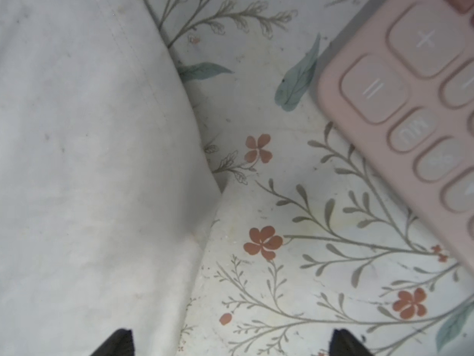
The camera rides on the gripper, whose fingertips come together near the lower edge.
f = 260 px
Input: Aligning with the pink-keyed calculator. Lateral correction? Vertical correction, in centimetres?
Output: Right: 8.4 cm, up: 7.9 cm
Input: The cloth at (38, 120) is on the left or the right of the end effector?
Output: Left
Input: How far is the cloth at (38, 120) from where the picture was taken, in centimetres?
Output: 14.6 cm
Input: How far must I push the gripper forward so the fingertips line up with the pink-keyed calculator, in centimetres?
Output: 3.4 cm
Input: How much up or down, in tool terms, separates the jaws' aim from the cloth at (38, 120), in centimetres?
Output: Up: 5.8 cm
